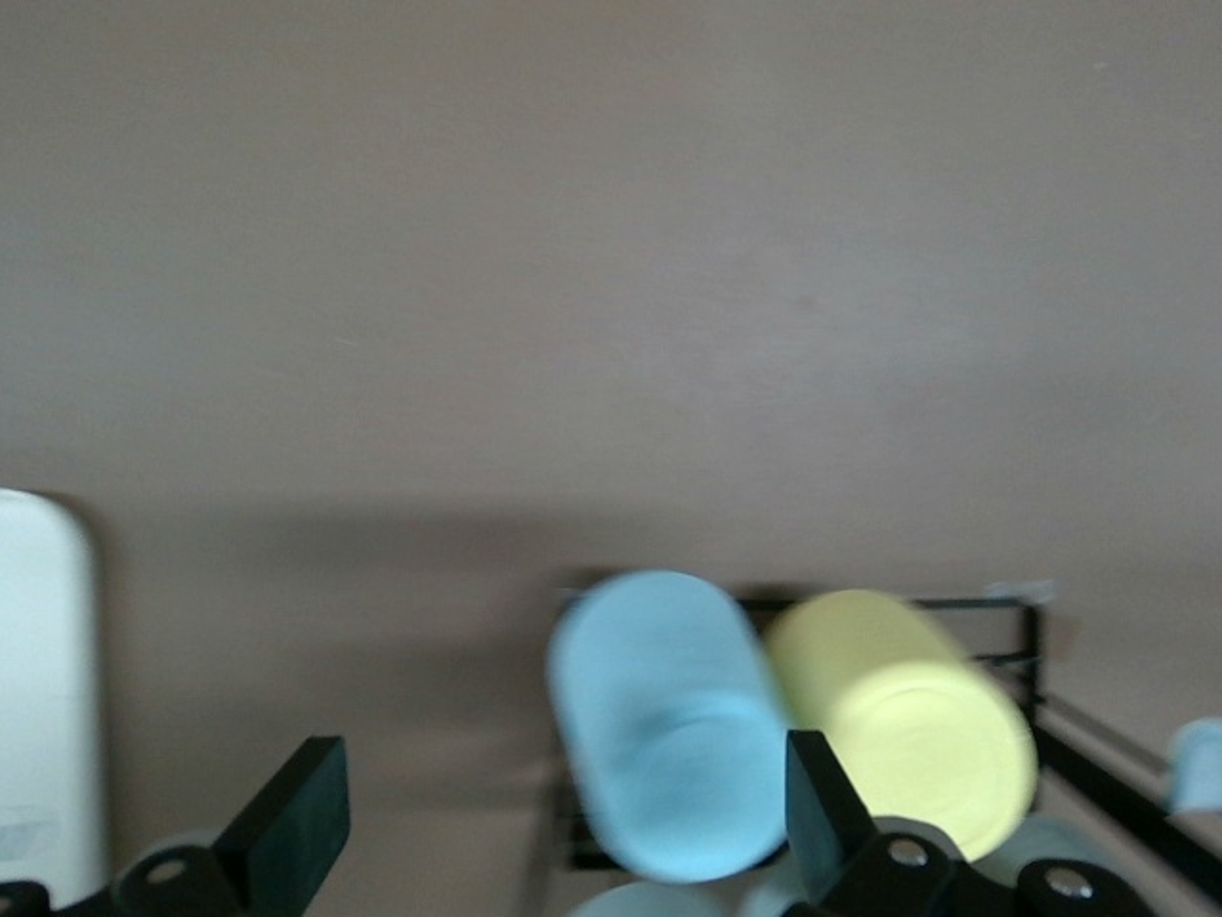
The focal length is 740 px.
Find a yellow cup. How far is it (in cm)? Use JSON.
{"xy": [930, 740], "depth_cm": 20.3}
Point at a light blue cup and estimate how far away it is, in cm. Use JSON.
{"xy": [673, 721], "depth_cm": 21.1}
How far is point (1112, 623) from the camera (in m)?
0.361
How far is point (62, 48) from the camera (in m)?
0.342
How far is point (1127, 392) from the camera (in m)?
0.355
